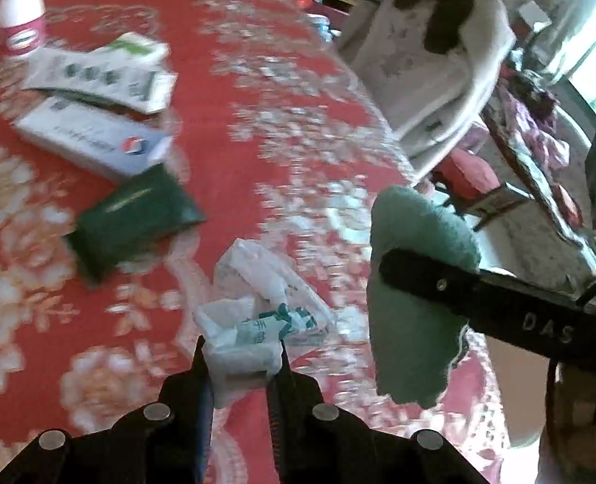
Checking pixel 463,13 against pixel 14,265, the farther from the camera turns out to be pixel 463,13.
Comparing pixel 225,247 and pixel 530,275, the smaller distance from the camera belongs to pixel 225,247.
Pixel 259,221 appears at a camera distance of 242 millimeters.
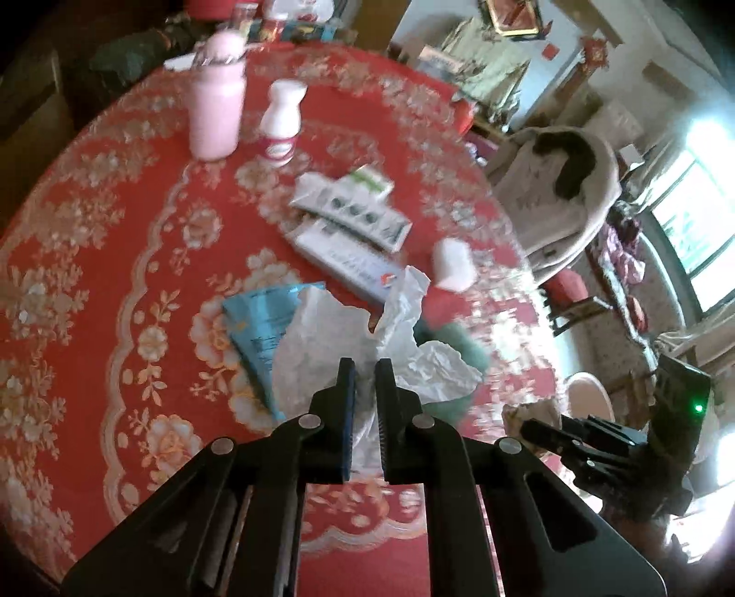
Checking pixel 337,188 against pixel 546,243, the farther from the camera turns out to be pixel 546,243.
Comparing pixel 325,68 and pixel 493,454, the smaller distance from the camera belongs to pixel 493,454.
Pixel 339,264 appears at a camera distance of 256 millimeters.
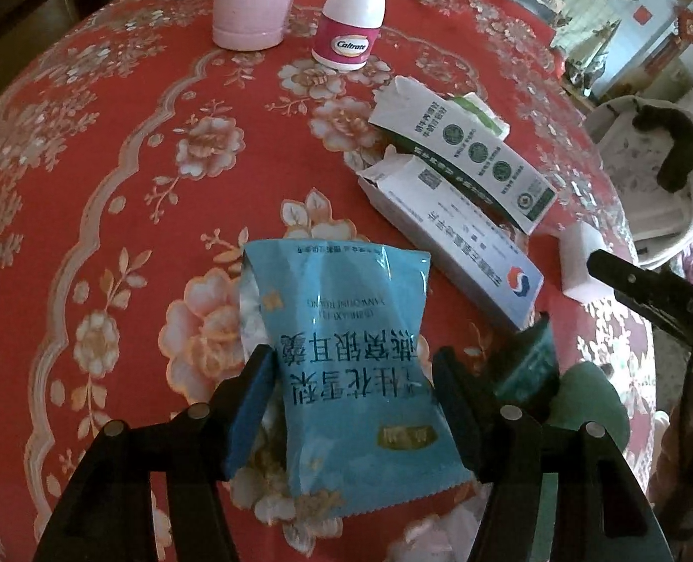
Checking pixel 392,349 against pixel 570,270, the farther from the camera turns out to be pixel 570,270.
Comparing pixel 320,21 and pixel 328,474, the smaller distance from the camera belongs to pixel 328,474.
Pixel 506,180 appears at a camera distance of 151 millimeters.
